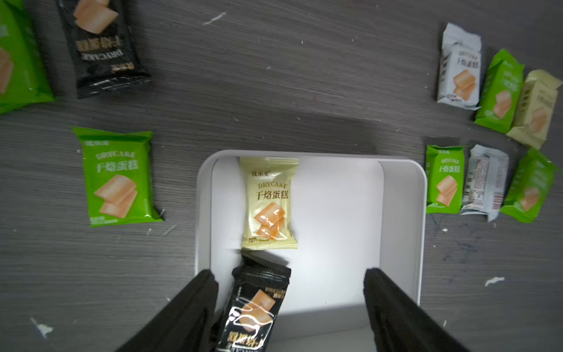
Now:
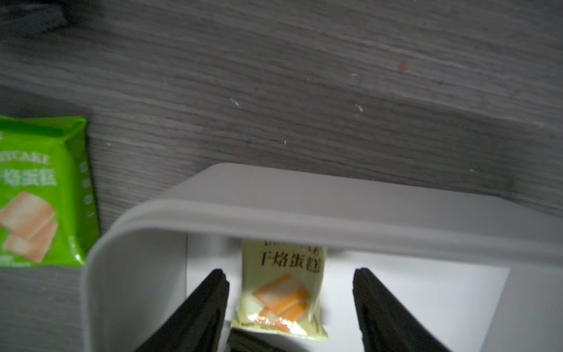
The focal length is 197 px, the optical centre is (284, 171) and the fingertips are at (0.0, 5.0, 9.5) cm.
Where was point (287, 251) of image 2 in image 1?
[270, 190]
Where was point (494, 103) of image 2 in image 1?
[358, 112]
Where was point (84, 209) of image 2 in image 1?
[149, 184]
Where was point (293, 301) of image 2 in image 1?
[277, 219]
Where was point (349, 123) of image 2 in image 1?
[294, 126]
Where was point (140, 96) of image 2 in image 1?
[182, 119]
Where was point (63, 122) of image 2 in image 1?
[141, 134]
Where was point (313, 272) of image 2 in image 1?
[285, 198]
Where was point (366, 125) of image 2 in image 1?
[302, 126]
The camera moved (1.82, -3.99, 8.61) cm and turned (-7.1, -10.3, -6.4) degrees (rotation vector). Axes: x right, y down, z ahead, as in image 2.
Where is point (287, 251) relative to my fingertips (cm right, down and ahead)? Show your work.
In image 1: (270, 190)
Lens distortion: small
Without the rotation = (270, 190) rotated by (7.1, 10.3, 6.4) degrees = (305, 166)
Disparity in y = 166 - 251 = -85 px
Pixels from centre = 166 - 171 = -5 px
Depth = (focal length × move down - pixels from centre × move ahead) / disparity = (197 × (-3.99) - (-5) × 8.61) / (-85) = (-786.03 - (-43.05)) / (-85) = -742.98 / (-85) = 8.7 cm
Right of the camera ≈ 0.1 cm
Down from the camera ≈ 3.3 cm
From the fingertips = (right, down, depth) - fingertips = (0.1, 3.3, 8.7) - (0.0, 5.0, 9.5) = (0.1, -1.7, -0.8) cm
Between the fingers? no
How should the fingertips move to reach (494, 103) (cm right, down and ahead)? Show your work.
In image 1: (358, 112)
Lens distortion: small
Without the rotation = (358, 112) rotated by (7.1, 10.3, 6.4) degrees = (415, 89)
Disparity in x = 415 - 494 = -79 px
Pixels from centre = 415 - 284 = 131 px
Depth = (focal length × move right - pixels from centre × move ahead) / disparity = (197 × 1.82 - 131 × 8.61) / (-79) = (358.54 - 1127.91) / (-79) = -769.37 / (-79) = 9.7 cm
Right of the camera ≈ 10.4 cm
Down from the camera ≈ -3.2 cm
From the fingertips = (right, down, depth) - fingertips = (10.4, -3.2, 9.7) - (0.0, 5.0, 9.5) = (10.4, -8.2, 0.2) cm
Between the fingers? no
